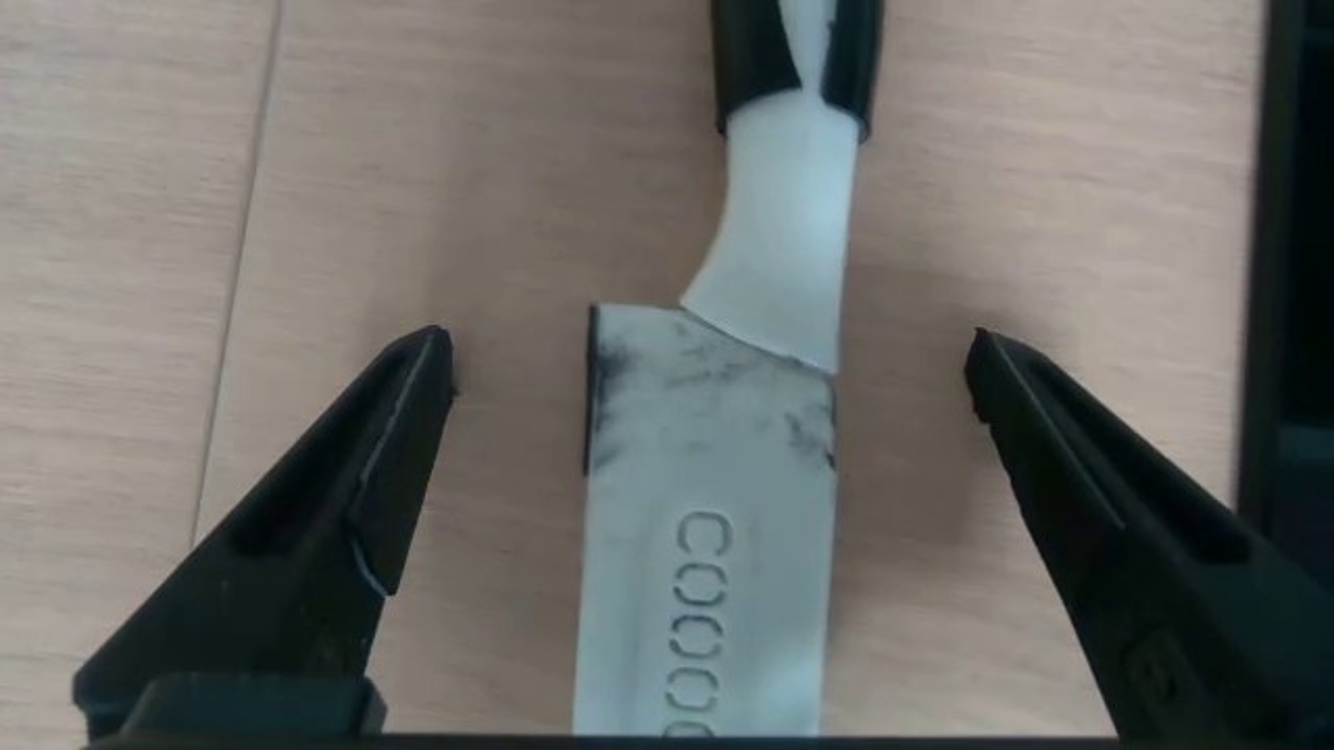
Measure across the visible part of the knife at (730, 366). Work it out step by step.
Real span ≈ 4.6 cm
Edges: (589, 354), (830, 376)
Apparent span = √((830 − 589)² + (376 − 354)²) = 242 px
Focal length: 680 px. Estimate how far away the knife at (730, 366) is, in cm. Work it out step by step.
Distance from the camera = focal length × real span ÷ apparent span = 680 × 4.6 ÷ 242 = 12.9 cm
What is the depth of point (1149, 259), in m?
0.147
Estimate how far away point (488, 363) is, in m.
0.144
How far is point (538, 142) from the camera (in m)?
0.149
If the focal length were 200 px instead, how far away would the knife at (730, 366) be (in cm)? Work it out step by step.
Distance from the camera = focal length × real span ÷ apparent span = 200 × 4.6 ÷ 242 = 3.8 cm
